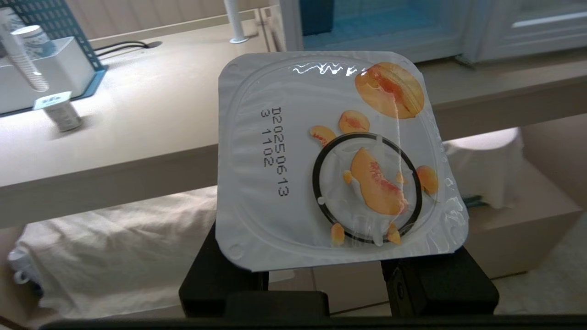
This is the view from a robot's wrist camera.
[request] Distance from camera: which is greater, the spot at pixel (x=196, y=210) or the spot at pixel (x=128, y=200)? Answer in a sentence.
[reply] It's the spot at pixel (x=196, y=210).
[request] what's the real distance the counter at (x=137, y=133) to the spot at pixel (x=128, y=200)
Tell me briefly.
[reply] Best guess: 12.9 centimetres.
[request] How far is the counter at (x=137, y=133) from where the picture was taken? Answer in a sentence.
[reply] The depth is 56.8 centimetres.
[request] In this picture, how far from the camera is the spot at pixel (x=90, y=310)? Answer in a sentence.
[reply] That's 84.1 centimetres.
[request] How far does the camera sit from the spot at pixel (x=56, y=281)? Tell me briefly.
[reply] Around 83.6 centimetres.
[request] Depth reading at the spot at pixel (x=536, y=263)? Tell me briefly.
[reply] Estimated at 110.8 centimetres.
[request] For this image, determine the depth of the spot at pixel (x=503, y=260). Answer in a sentence.
[reply] The spot at pixel (x=503, y=260) sits about 104.7 centimetres away.
[request] Range to the spot at pixel (x=469, y=53)? Tell me briefly.
[reply] About 58.4 centimetres.
